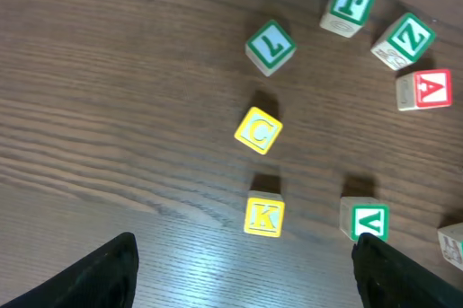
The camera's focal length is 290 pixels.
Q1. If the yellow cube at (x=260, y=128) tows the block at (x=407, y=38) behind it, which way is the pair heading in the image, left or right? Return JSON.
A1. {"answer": "left"}

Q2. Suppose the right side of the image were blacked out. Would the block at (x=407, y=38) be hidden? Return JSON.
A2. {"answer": "yes"}

